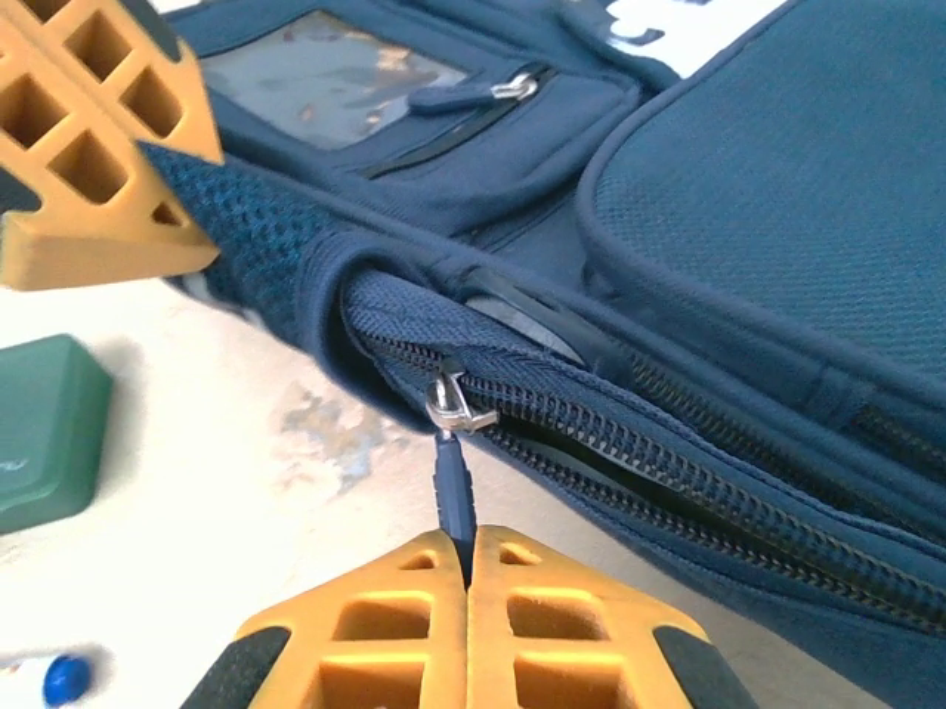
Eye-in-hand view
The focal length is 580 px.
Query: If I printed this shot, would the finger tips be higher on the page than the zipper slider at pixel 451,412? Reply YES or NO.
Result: NO.
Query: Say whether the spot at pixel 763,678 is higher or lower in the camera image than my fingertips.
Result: Lower.
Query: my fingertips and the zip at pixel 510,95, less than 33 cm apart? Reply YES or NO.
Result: YES.
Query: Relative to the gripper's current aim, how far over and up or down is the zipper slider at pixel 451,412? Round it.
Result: Left by 0 cm, up by 2 cm.
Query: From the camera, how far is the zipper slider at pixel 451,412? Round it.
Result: 9 cm.
